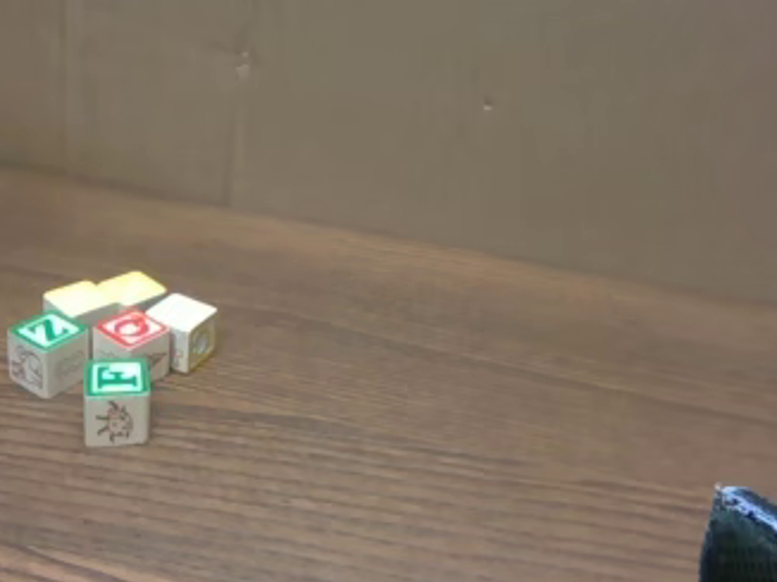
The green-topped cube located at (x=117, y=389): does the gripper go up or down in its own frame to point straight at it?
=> down
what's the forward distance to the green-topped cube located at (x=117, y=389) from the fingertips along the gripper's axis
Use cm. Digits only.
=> 23.6
